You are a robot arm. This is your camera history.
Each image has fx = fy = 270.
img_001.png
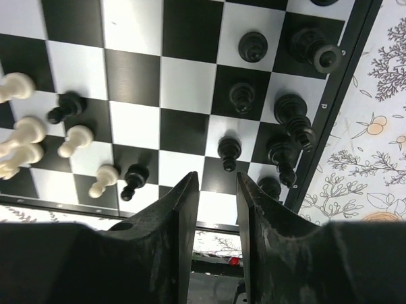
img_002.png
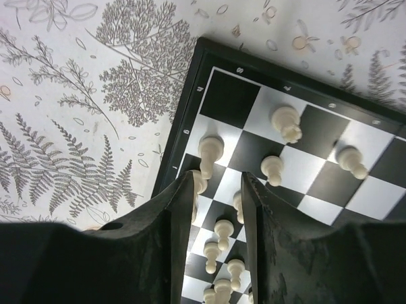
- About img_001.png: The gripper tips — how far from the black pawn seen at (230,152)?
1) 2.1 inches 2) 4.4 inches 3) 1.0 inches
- 3)
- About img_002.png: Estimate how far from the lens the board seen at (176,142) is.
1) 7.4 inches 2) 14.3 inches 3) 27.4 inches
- 1)
